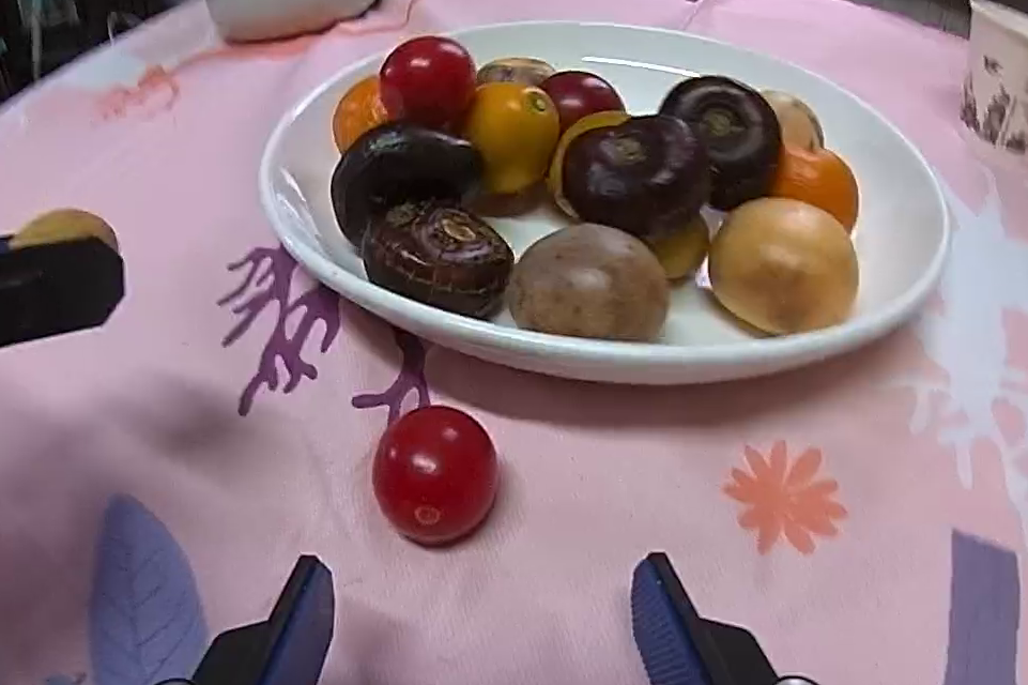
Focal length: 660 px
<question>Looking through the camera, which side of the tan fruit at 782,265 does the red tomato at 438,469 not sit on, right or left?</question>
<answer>right</answer>
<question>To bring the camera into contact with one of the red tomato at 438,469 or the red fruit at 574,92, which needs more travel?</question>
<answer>the red fruit</answer>
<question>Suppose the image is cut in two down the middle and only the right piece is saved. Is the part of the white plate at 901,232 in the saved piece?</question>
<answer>yes</answer>
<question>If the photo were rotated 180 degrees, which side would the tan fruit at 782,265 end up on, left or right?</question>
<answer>left</answer>
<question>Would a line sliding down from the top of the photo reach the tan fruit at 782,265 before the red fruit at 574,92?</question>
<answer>no</answer>
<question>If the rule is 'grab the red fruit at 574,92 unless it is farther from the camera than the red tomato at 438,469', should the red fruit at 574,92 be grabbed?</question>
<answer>no</answer>
